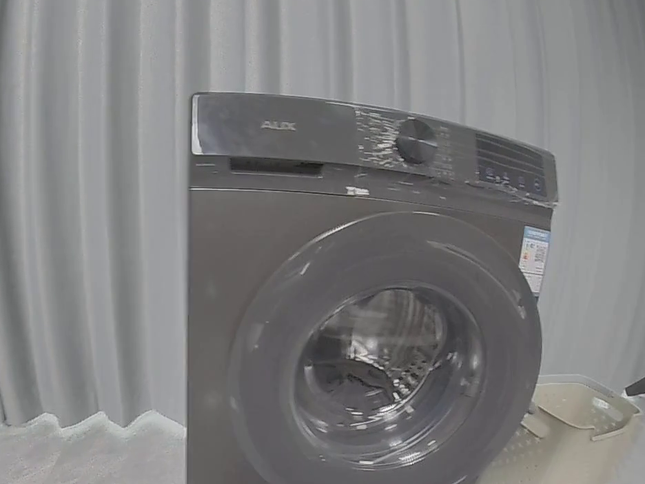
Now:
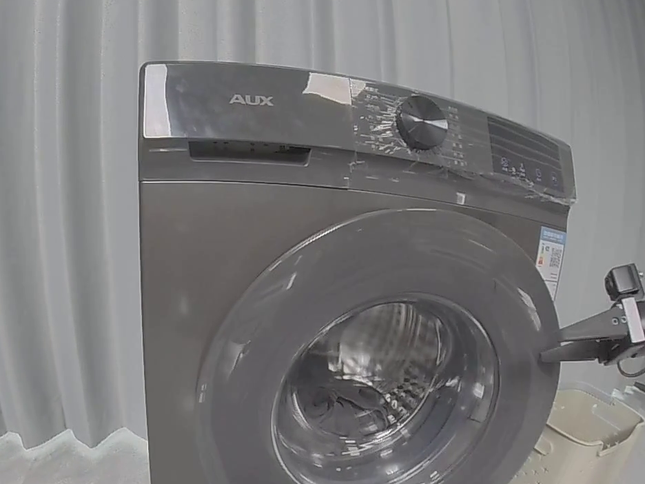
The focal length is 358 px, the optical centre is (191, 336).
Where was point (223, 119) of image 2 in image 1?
[256, 141]
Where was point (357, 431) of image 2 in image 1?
[365, 405]
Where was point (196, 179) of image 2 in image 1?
[233, 187]
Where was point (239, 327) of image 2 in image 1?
[265, 304]
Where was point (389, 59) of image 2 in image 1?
[403, 70]
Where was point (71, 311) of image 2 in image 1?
[110, 301]
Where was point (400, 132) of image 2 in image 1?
[397, 150]
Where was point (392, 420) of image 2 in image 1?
[396, 397]
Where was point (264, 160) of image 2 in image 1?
[287, 173]
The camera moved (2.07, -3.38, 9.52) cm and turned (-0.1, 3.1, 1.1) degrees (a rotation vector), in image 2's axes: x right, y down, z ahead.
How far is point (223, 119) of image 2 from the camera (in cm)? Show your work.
In image 1: (256, 141)
Lens distortion: too large to triangulate
Estimated depth ~ 31.2 cm
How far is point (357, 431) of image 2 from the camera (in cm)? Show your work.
In image 1: (365, 405)
Lens distortion: too large to triangulate
Estimated depth ~ 55.0 cm
